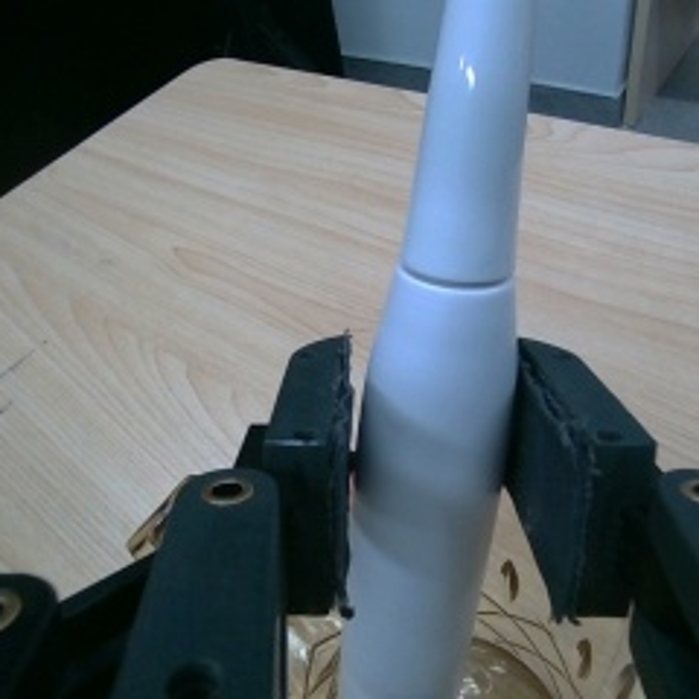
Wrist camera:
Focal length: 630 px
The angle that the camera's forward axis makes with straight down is 42°.
